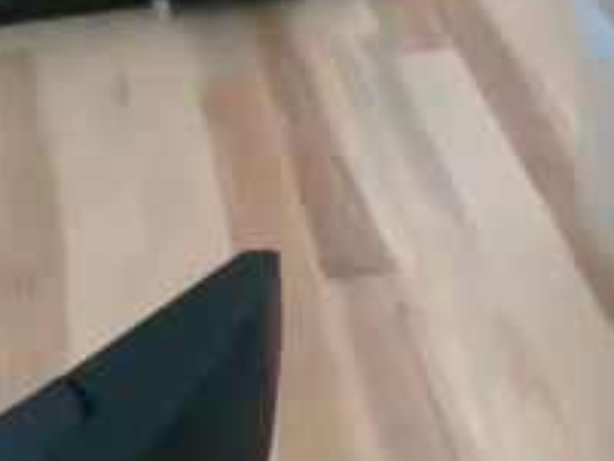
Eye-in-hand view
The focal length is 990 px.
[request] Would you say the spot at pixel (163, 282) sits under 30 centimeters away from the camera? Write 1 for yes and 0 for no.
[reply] 0
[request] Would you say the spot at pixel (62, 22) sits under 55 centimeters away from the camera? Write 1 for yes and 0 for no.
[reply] 0
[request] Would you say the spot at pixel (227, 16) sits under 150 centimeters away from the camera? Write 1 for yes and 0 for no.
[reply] 1
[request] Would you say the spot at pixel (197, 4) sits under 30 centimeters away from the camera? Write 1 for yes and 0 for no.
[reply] 0
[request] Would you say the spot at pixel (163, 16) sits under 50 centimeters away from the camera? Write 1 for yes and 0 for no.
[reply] 0
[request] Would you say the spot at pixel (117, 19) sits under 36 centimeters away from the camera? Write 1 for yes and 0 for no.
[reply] 0
